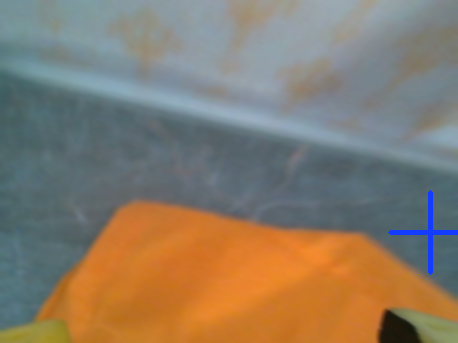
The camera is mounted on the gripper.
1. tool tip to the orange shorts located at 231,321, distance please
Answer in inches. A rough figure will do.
6
